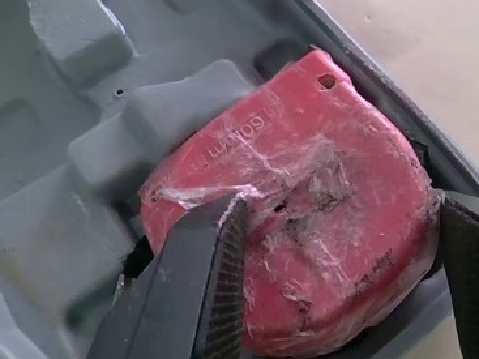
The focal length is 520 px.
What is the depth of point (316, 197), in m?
0.096
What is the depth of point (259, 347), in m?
0.094
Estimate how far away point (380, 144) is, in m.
0.098
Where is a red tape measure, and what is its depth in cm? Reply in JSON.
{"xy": [307, 209], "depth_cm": 9.5}
